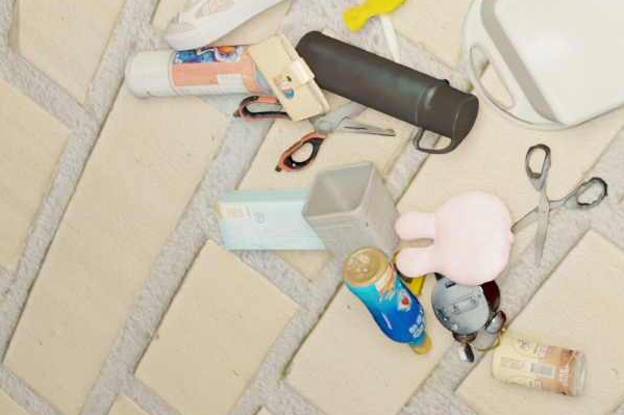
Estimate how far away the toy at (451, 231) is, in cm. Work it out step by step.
Opposite edges: (396, 234), (514, 235)
Physical size parallel to the image plane ≈ 15.1 cm
Size in the image = √((514 − 396)² + (235 − 234)²) = 118 px
Focal length ≈ 960 px
Depth = focal length × physical size / size in the image = 960 × 15.1 / 118 = 122.8 cm
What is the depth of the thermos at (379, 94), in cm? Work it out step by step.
Opposite edges: (295, 46), (469, 133)
Physical size parallel to the image plane ≈ 24.1 cm
Size in the image = √((469 − 295)² + (133 − 46)²) = 195 px
Depth = focal length × physical size / size in the image = 960 × 24.1 / 195 = 118.6 cm
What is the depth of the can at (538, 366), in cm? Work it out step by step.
Opposite edges: (492, 356), (585, 376)
Physical size parallel to the image plane ≈ 12.5 cm
Size in the image = √((585 − 492)² + (376 − 356)²) = 95 px
Depth = focal length × physical size / size in the image = 960 × 12.5 / 95 = 126.3 cm
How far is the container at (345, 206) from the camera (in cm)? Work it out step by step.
Opposite edges: (344, 165), (344, 260)
Physical size parallel to the image plane ≈ 12.6 cm
Size in the image = 260 − 165 = 95 px
Depth = focal length × physical size / size in the image = 960 × 12.6 / 95 = 127.3 cm
